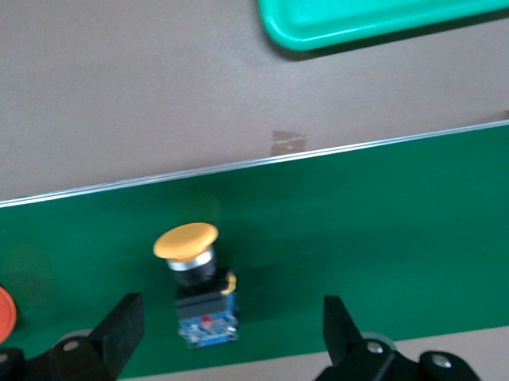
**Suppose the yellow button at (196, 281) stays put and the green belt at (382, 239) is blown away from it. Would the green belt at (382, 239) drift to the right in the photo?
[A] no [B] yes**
B

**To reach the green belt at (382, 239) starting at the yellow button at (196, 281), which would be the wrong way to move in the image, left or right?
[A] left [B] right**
A

